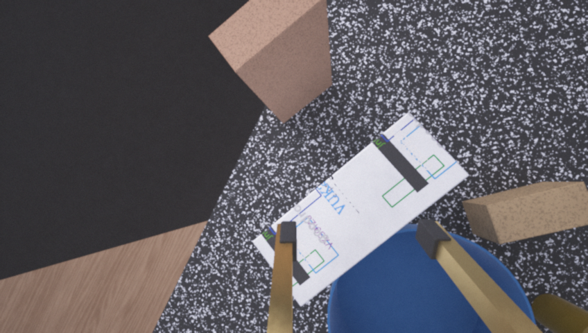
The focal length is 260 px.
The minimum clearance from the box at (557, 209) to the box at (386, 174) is 73 millimeters.
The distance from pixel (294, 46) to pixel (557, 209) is 288 millimeters.
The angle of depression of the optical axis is 80°.
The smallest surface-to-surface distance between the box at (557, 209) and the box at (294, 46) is 215 millimeters.
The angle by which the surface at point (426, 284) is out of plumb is 90°.
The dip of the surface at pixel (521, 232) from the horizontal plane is 0°.
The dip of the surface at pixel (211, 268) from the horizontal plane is 0°.
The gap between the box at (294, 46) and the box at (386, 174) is 99 millimeters.
